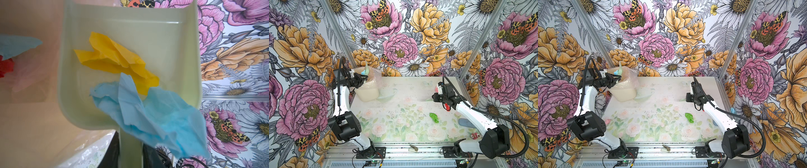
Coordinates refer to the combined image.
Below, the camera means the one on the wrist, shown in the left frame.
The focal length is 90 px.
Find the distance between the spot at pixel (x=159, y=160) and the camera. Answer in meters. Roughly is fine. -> 0.06 meters
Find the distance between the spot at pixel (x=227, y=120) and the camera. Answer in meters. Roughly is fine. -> 0.75 meters
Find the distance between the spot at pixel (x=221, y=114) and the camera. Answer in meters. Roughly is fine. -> 0.78 meters
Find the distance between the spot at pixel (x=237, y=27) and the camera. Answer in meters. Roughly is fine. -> 0.33 meters
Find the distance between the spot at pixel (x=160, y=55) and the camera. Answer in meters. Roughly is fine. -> 0.13 meters
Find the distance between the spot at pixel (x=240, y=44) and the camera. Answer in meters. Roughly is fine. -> 0.38 meters
